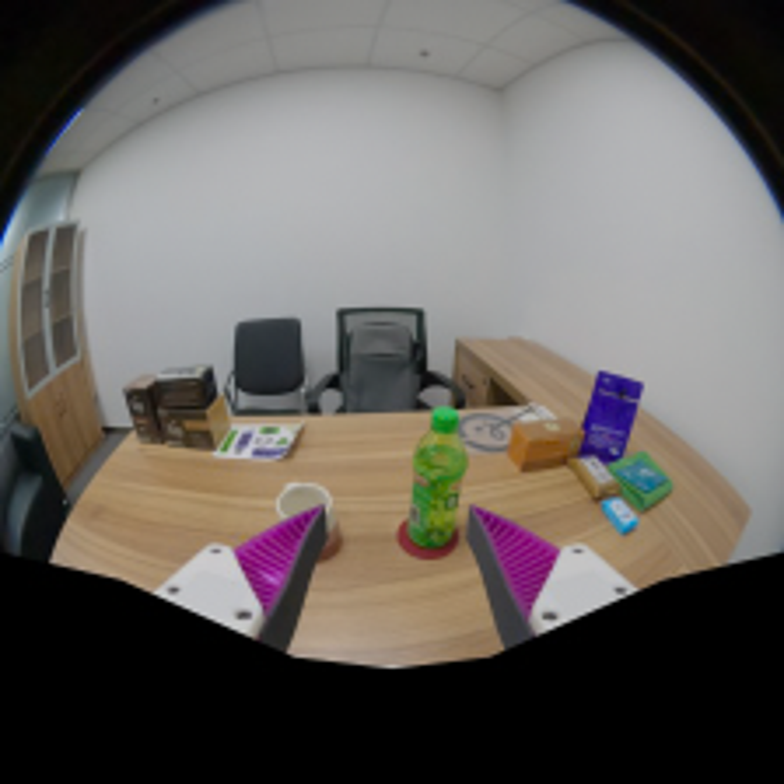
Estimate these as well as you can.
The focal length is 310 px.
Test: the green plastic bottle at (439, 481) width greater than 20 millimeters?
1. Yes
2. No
1.

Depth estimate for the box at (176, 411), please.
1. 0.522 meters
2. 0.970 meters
1.

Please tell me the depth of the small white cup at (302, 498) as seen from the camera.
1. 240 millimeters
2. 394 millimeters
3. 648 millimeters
2.

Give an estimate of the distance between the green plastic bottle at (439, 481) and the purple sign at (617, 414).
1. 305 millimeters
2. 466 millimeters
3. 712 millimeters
2.

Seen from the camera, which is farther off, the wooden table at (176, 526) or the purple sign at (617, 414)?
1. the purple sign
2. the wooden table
1.

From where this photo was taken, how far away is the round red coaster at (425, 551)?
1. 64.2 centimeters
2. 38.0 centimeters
2.

